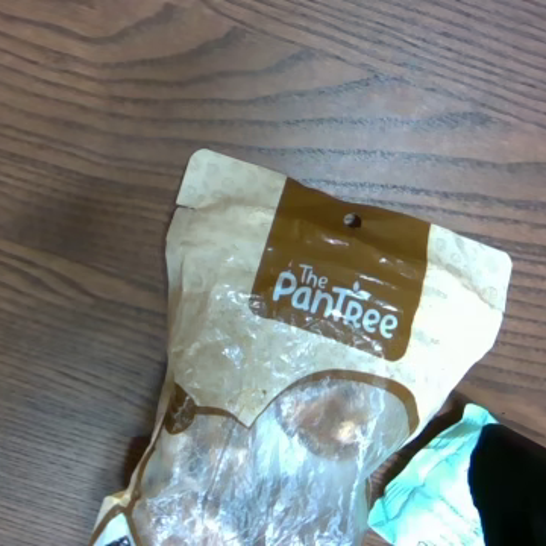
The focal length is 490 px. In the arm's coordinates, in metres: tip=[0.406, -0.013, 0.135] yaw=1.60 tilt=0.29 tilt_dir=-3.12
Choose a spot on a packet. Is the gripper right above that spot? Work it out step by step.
Packet: pixel (337, 301)
Where the gripper would land: (221, 308)
Gap right in the image: about 0.048 m
Gap up in the image: about 0.005 m
Image right, in the arm's axes = (cos(yaw), sin(yaw)) = (cos(1.60), sin(1.60)) = (-0.029, 1.000)
Image up, in the arm's axes = (-sin(yaw), cos(yaw)) = (-1.000, -0.029)
Move = gap right * image right + gap up * image up = 0.048 * (-0.029, 1.000) + 0.005 * (-1.000, -0.029) = (-0.006, 0.048) m
New position = tip + move = (0.406, -0.013) + (-0.006, 0.048) = (0.400, 0.035) m
Distance to move = sqrt((-0.006)^2 + 0.048^2) = 0.048 m
Lined up (within 0.02 m)? 0.048 >= 0.02, so no
